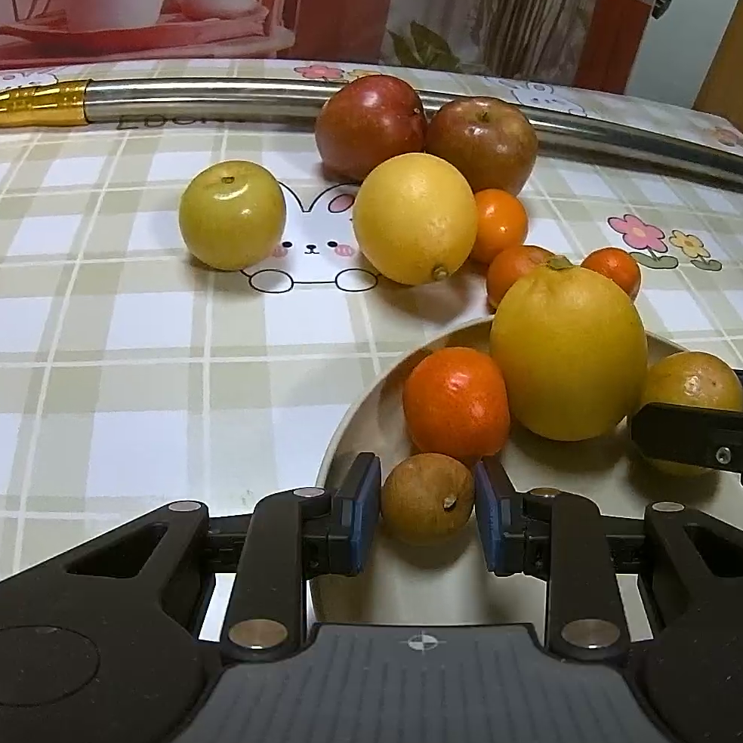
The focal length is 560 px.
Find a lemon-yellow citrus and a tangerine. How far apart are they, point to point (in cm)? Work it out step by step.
Lemon-yellow citrus: pixel (416, 217), depth ≈ 21.8 cm
Tangerine: pixel (455, 402), depth ≈ 15.8 cm
Difference in the image plane ≈ 6.6 cm
Depth difference = 21.8 - 15.8 = 6.0 cm
Distance = sqrt(difference in the image plane^2 + depth difference^2) = sqrt(6.6^2 + 6.0^2) = 8.9 cm
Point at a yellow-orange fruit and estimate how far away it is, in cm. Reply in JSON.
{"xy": [692, 387], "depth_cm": 17.4}
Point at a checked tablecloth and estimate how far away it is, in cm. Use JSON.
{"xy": [57, 353], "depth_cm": 18.0}
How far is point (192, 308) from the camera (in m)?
0.211
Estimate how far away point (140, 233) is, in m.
0.235
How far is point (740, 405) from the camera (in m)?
0.173
